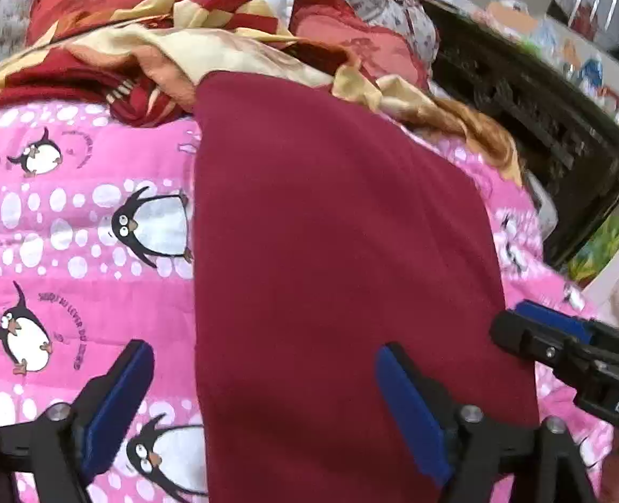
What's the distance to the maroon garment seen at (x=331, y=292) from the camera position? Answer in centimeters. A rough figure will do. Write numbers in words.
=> Fourteen centimetres.
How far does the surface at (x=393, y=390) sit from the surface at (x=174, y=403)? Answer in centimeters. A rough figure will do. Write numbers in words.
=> Twelve centimetres.
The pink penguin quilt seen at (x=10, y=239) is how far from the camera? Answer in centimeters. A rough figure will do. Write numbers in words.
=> Fifteen centimetres.
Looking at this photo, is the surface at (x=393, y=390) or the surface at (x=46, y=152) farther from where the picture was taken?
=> The surface at (x=46, y=152).
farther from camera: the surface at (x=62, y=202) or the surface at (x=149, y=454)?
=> The surface at (x=62, y=202).
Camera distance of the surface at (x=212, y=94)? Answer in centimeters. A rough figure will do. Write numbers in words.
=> Eighteen centimetres.
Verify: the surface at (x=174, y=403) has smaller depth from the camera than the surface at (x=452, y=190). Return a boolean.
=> True
